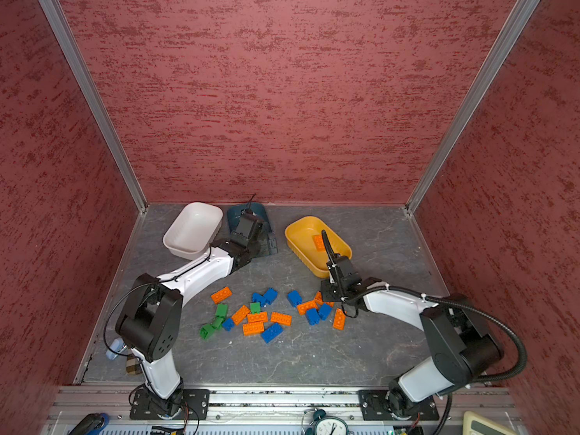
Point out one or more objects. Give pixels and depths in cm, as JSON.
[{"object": "blue lego right of centre", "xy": [294, 296], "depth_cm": 97.4}, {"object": "orange lego", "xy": [285, 320], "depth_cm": 90.2}, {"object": "green lego", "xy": [215, 324], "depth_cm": 89.1}, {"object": "green lego", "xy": [206, 330], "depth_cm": 86.3}, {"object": "orange lego", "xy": [248, 330], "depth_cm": 87.3}, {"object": "large blue lego", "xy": [269, 335], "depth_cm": 86.6}]
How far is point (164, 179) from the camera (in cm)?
117.7
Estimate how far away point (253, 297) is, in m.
0.939
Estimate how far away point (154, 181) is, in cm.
118.4
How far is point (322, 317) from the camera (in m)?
0.902
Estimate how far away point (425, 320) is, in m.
0.486
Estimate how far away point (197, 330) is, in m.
0.890
